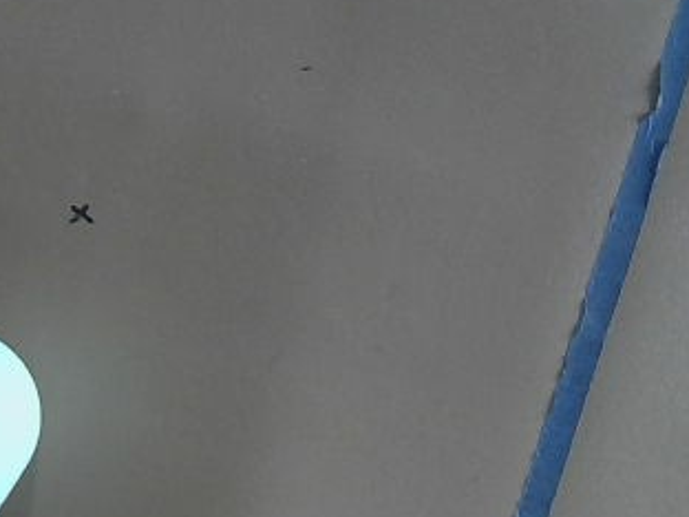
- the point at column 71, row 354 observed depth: 0.320 meters
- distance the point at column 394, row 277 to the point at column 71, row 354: 0.105 meters
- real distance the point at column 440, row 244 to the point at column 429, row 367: 0.039 meters
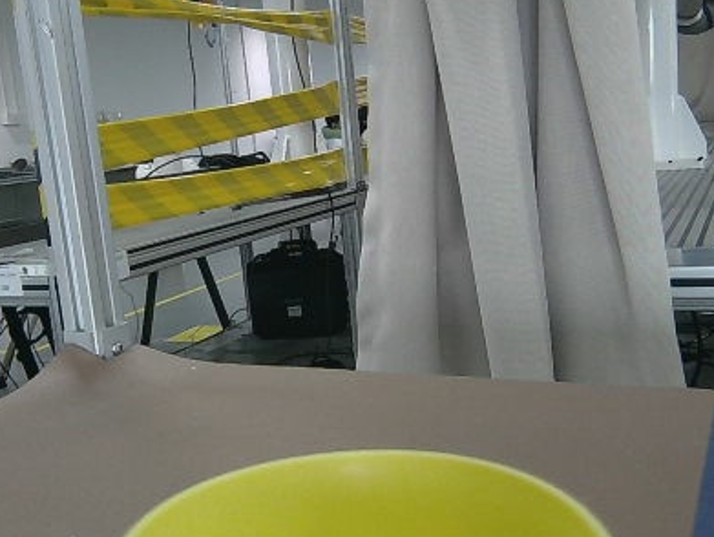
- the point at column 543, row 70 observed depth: 0.956 meters
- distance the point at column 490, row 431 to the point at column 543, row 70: 0.647 meters
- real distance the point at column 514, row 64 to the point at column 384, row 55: 0.157 meters
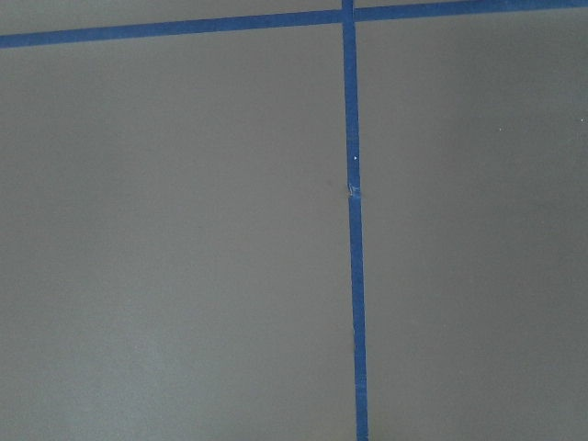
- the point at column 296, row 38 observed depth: 0.333 meters
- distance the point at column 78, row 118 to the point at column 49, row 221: 0.092 meters
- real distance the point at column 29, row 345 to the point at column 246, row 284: 0.205 meters
